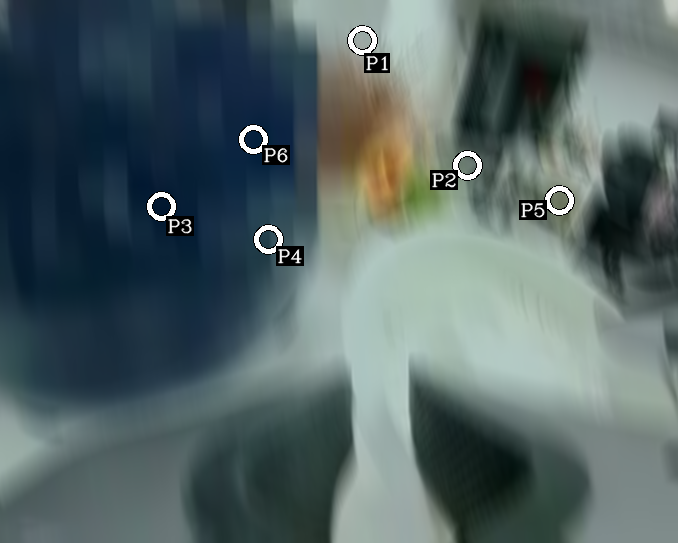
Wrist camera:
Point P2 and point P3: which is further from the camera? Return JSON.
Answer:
{"result": "point P2"}
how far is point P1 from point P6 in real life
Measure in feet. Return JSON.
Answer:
{"result_ft": 11.7}
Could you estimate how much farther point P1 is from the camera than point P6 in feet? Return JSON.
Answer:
{"result_ft": 8.3}
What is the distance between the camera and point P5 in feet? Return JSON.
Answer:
{"result_ft": 9.0}
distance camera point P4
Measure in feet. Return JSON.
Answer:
{"result_ft": 0.4}
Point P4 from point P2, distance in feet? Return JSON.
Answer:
{"result_ft": 16.1}
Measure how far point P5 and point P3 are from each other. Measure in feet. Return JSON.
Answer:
{"result_ft": 12.5}
